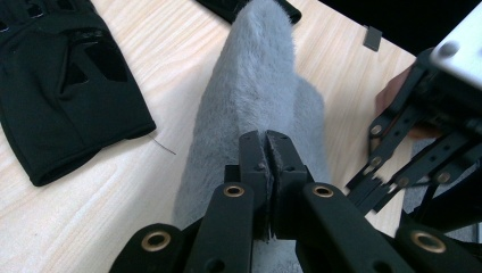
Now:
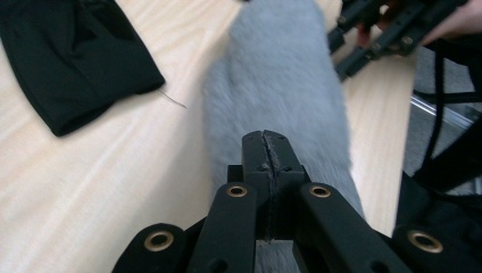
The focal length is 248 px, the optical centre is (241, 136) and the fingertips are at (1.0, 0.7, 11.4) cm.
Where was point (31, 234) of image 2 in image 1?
out of view
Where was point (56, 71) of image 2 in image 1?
[41, 114]
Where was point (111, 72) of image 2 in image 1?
[100, 116]
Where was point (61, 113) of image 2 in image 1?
[42, 161]
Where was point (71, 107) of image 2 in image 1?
[53, 155]
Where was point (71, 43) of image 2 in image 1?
[60, 85]
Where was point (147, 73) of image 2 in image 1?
[137, 116]
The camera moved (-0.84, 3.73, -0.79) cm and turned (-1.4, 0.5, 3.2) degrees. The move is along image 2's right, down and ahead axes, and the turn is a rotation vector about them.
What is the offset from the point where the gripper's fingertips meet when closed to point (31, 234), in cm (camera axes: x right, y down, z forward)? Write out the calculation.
Same point in image 1: out of view, so can't triangulate
Depth by eye ≈ 15.1 cm
Right of the camera = (x − centre x) × depth ÷ focal length = (31 − 241) × 15.1 ÷ 248 = -12.8 cm
Down from the camera = (y − centre y) × depth ÷ focal length = (234 − 136) × 15.1 ÷ 248 = 6.0 cm
From the fingertips = (right, down, depth) − fingertips = (-12.8, 6.0, 15.1) − (1.0, 0.7, 11.4) = (-13.8, 5.3, 3.7) cm
Between the fingers? no
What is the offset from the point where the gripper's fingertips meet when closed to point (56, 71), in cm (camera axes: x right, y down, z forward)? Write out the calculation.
Same point in image 1: (41, 114)
Lens distortion: small
With the camera's turn undone = (41, 114) rotated by (1.4, -0.5, -3.2) degrees = (36, 119)
Shift in y = 119 − 71 = 48 px
Pixels from centre = 119 − 136 = -17 px
Depth = (focal length × move down − pixels from centre × move ahead) ÷ shift = (248 × 3.73 − (-17) × (-0.79)) ÷ 48 = (925.04 − 13.43) ÷ 48 = 911.61 ÷ 48 = 19.0 cm
Right of the camera ≈ -14.4 cm
Down from the camera ≈ -5.1 cm
From the fingertips = (right, down, depth) − fingertips = (-14.4, -5.1, 19.0) − (1.0, 0.7, 11.4) = (-15.4, -5.8, 7.6) cm
Between the fingers? no
